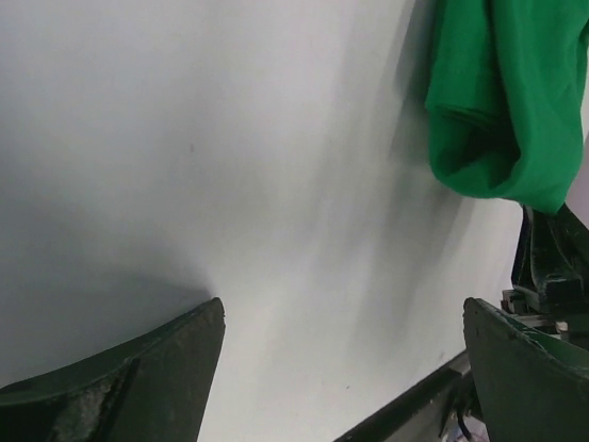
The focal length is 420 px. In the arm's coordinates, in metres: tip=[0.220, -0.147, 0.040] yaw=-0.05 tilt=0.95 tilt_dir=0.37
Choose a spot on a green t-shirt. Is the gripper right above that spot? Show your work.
Green t-shirt: at (512, 95)
Spot straight below the gripper: (268, 274)
Offset right in the picture ≈ 0.111 m
Offset up in the picture ≈ 0.059 m
Picture right, in the arm's axes = (cos(yaw), sin(yaw)) = (cos(-0.05), sin(-0.05)) = (0.999, -0.050)
Picture up, in the arm's axes = (-sin(yaw), cos(yaw)) = (0.050, 0.999)
Move = offset right × picture right + offset up × picture up = 0.111 × (0.999, -0.050) + 0.059 × (0.050, 0.999) = (0.114, 0.053) m
Goal = tip + move = (0.220, -0.147) + (0.114, 0.053) = (0.334, -0.094) m
Length of the move = √(0.114² + 0.053²) = 0.126 m
Lined up (within 0.02 m)? 0.126 ≥ 0.02, so no
